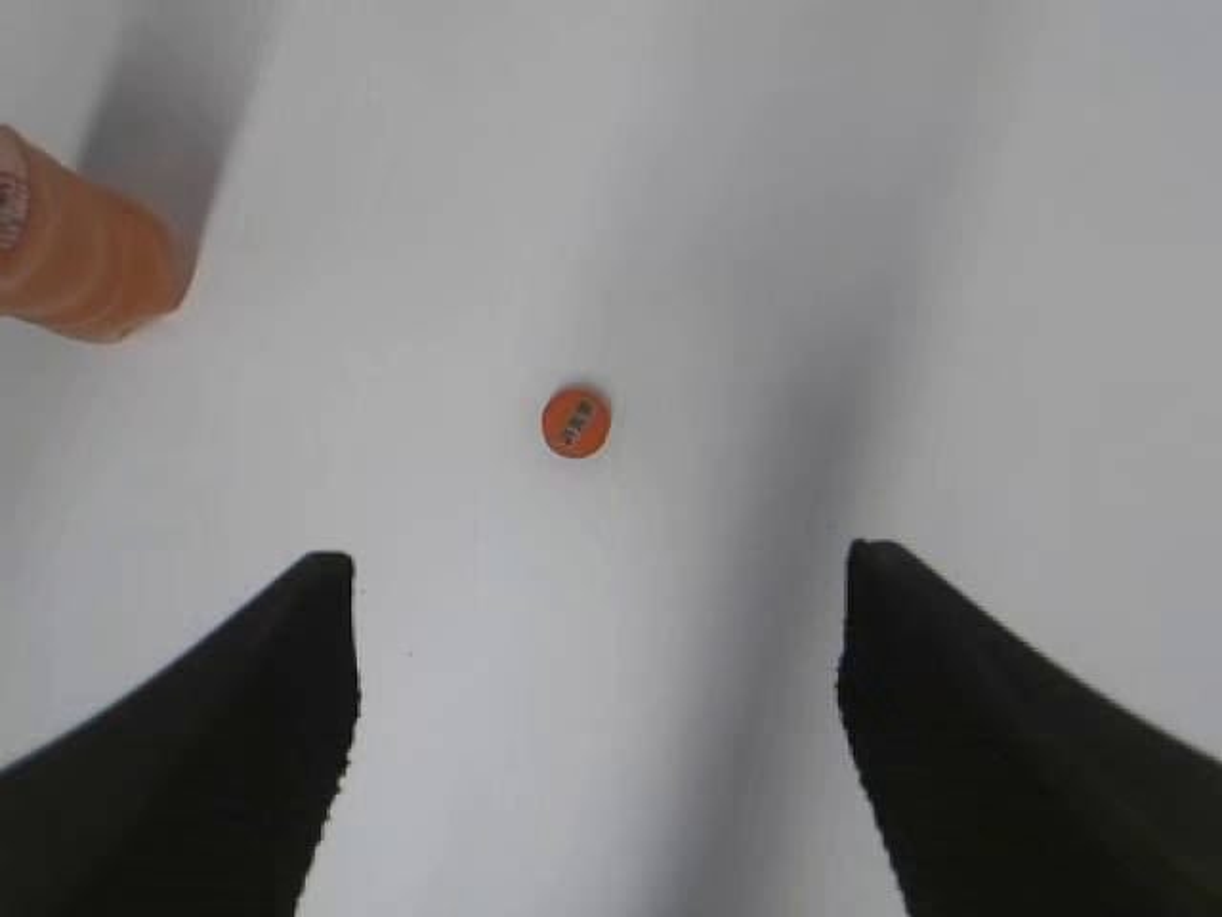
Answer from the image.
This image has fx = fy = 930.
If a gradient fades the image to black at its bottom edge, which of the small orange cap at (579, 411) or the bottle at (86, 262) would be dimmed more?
the small orange cap
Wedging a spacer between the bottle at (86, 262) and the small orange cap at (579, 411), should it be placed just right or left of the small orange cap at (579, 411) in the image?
left
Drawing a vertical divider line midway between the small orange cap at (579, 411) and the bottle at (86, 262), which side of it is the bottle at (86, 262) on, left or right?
left
